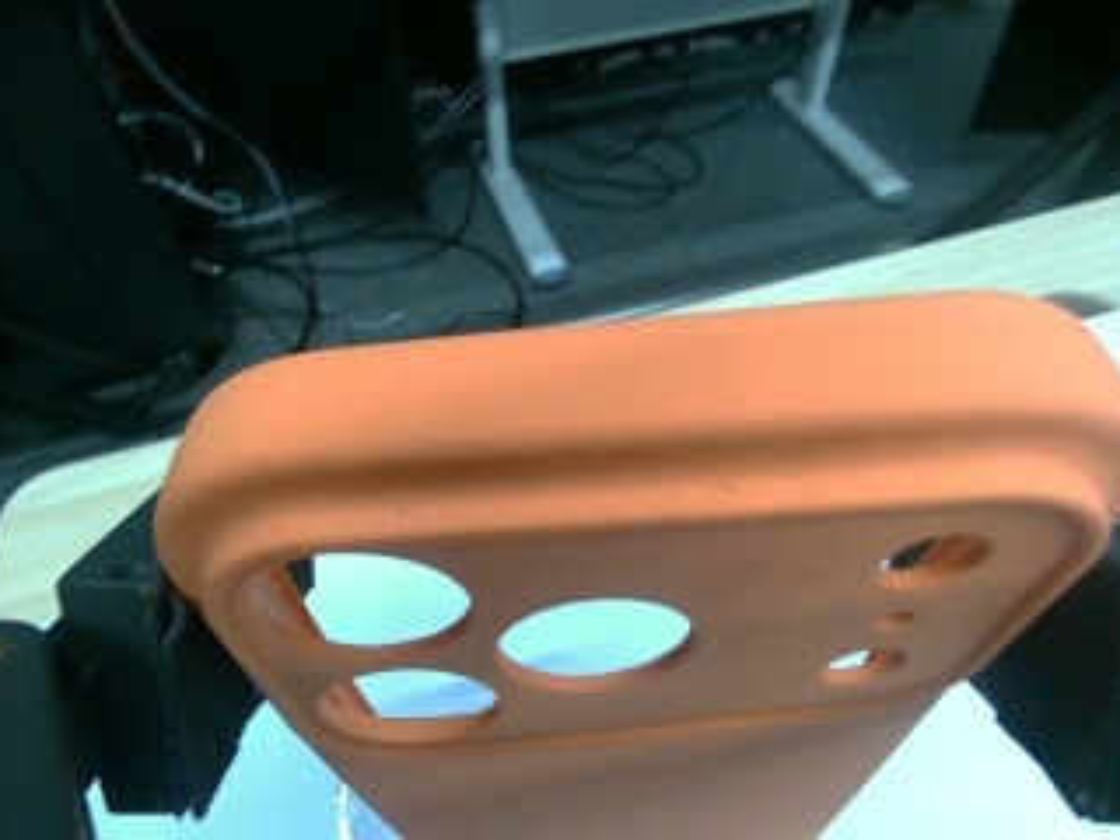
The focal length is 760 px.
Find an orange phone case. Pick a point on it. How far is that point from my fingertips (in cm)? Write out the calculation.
Where the fingertips would meet: pixel (600, 470), depth ≈ 11.4 cm
Orange phone case: pixel (670, 526), depth ≈ 5.6 cm
Forward = object depth - fingertip depth = 5.6 - 11.4 = -5.8 cm
Right of the fingertips ≈ 0.0 cm
Down from the fingertips ≈ 0.0 cm
Straight-line distance = √(forward² + right² + down²) = √((-5.8)² + 0.0² + 0.0²) = 5.8 cm
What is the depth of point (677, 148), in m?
1.683
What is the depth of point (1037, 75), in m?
1.293
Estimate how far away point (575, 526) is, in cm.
5.5
